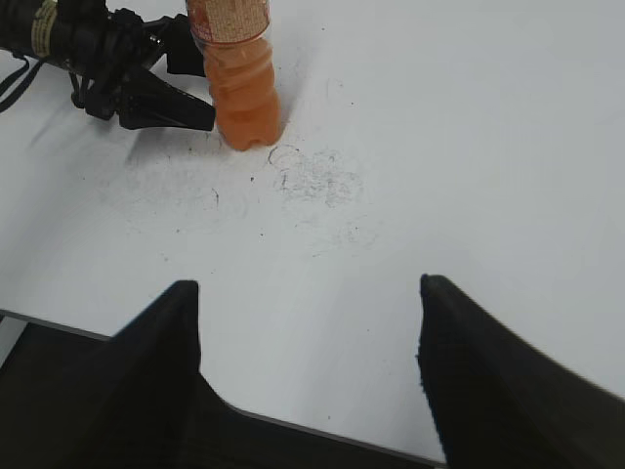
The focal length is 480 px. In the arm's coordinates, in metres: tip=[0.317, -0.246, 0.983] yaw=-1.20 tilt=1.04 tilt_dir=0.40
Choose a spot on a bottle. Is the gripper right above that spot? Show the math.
Bottle: at (229, 28)
Where the gripper would land: (319, 455)
Offset right in the picture ≈ -0.054 m
Offset up in the picture ≈ 0.240 m
Picture right, in the arm's axes = (cos(yaw), sin(yaw)) = (cos(-1.20), sin(-1.20)) = (0.362, -0.932)
Picture up, in the arm's axes = (-sin(yaw), cos(yaw)) = (0.932, 0.362)
Move = offset right × picture right + offset up × picture up = -0.054 × (0.362, -0.932) + 0.240 × (0.932, 0.362) = (0.204, 0.137) m
Goal = tip + move = (0.317, -0.246) + (0.204, 0.137) = (0.521, -0.109) m
Length of the move = √(0.204² + 0.137²) = 0.246 m
Lined up (within 0.02 m)? 0.246 ≥ 0.02, so no
